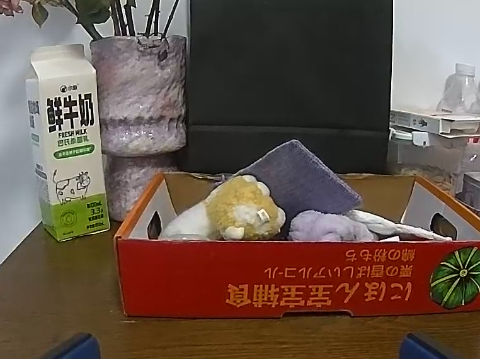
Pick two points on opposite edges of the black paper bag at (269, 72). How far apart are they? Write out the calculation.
Actual span ≈ 25.3 cm
Edge pixels: (187, 69), (391, 78)
Span in pixels = sqrt((391 - 187)^2 + (78 - 69)^2) = 204 px
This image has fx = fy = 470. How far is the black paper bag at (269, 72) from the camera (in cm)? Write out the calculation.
Distance = focal length * actual span / span in pixels = 470 * 25.3 / 204 = 58.3 cm
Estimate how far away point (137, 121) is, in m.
0.545
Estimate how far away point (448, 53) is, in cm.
66.1
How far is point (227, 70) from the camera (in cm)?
55.3
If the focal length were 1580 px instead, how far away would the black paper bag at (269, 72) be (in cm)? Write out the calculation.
Distance = focal length * actual span / span in pixels = 1580 * 25.3 / 204 = 196.0 cm
